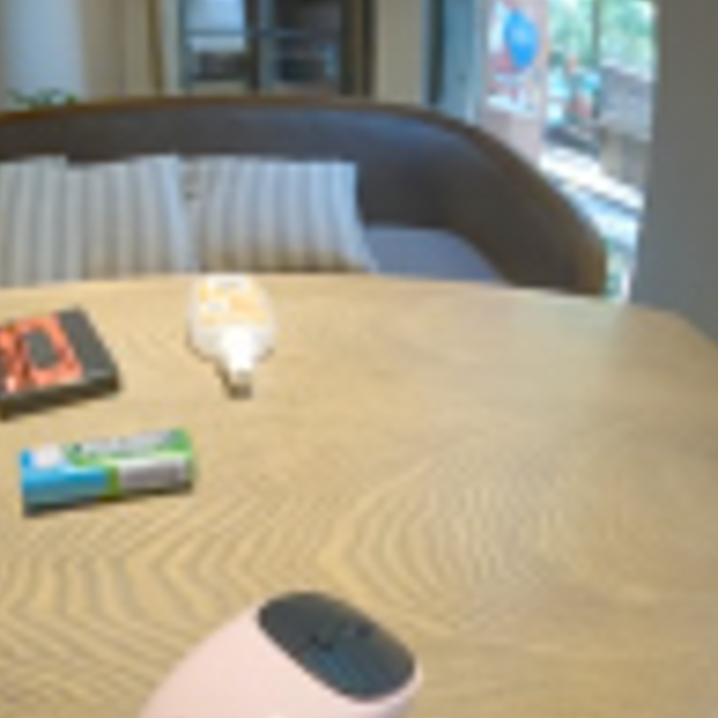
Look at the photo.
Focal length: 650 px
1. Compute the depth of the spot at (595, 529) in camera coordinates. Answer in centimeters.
Around 31.7 centimeters.
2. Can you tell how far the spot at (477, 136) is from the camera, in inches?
That's 57.0 inches.
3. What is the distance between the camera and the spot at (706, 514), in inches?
The depth is 13.7 inches.
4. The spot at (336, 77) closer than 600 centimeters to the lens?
Yes.
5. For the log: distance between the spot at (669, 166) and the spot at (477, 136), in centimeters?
Just about 47.0 centimeters.
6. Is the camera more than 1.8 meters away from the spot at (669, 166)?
No.
